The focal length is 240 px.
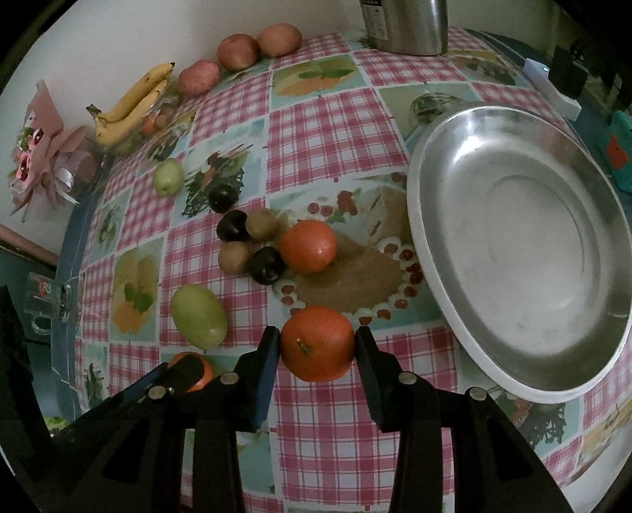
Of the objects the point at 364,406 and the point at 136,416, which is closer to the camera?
the point at 136,416

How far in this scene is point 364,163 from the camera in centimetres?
18.2

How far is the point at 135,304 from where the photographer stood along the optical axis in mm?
218

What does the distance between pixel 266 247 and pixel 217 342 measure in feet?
0.25

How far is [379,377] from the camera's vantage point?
79 millimetres

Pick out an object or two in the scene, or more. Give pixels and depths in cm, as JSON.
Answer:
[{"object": "steel plate", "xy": [435, 276], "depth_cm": 11.5}]

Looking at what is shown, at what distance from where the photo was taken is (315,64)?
0.25 metres

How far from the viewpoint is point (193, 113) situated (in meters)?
0.30

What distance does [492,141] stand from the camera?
0.15m

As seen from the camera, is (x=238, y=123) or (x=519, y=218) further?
(x=238, y=123)

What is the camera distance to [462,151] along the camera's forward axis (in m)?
0.15

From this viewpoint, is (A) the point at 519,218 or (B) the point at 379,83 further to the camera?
(B) the point at 379,83

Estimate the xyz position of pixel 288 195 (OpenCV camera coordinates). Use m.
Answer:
(-0.022, -0.062, 0.193)

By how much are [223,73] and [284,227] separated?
0.41 meters

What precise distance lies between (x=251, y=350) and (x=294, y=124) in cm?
21.9

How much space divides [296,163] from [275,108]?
10.6 centimetres

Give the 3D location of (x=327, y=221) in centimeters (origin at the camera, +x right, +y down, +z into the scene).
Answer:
(0.9, -3.7, 17.8)

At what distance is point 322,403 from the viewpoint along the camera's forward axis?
0.468ft
